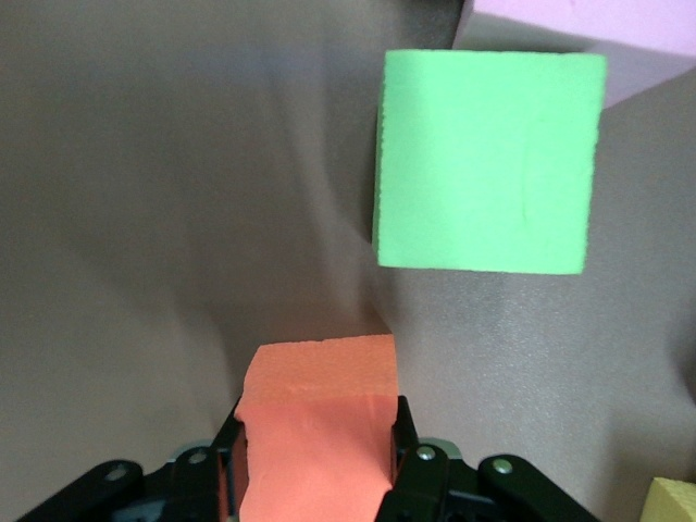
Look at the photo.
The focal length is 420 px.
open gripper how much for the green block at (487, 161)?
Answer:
6.0 cm
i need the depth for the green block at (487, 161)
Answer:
11.6 cm
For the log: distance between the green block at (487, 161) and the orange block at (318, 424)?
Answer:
9.3 cm
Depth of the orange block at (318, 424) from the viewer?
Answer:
13.1 cm
